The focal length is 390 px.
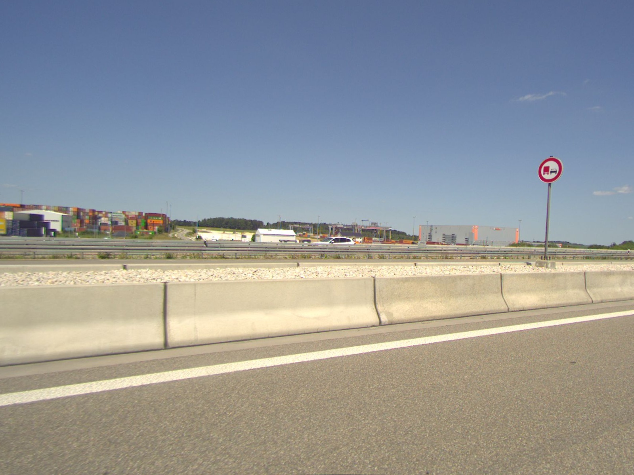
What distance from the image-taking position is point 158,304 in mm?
5441

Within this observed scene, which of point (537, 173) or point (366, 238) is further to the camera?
point (366, 238)

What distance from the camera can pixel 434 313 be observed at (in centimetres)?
753

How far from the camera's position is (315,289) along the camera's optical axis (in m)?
6.54

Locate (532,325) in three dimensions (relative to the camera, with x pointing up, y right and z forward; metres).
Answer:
(-1.54, 3.92, 6.83)

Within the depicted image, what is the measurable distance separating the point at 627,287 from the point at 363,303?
31.2 feet

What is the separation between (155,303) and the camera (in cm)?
548

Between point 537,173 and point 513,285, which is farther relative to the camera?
point 537,173

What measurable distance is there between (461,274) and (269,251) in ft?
66.5

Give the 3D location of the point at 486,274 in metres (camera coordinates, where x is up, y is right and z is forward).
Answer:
(-0.79, 3.78, 8.47)

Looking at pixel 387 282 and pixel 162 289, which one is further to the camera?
pixel 387 282

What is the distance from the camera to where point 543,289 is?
9375mm

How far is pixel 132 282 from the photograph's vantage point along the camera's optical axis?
5.32m

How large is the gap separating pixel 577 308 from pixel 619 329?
2.14 metres

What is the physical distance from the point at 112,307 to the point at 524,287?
335 inches

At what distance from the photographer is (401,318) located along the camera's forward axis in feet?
23.3

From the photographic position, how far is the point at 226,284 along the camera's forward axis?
19.4 feet

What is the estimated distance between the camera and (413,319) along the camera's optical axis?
7.16 meters

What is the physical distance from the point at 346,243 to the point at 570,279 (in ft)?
76.8

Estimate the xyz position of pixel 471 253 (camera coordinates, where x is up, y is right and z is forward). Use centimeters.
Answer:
(-145, 1434, 3524)

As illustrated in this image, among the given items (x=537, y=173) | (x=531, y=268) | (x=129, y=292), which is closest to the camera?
(x=129, y=292)

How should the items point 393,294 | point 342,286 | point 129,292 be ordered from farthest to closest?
point 393,294, point 342,286, point 129,292

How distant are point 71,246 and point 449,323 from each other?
20.4 meters
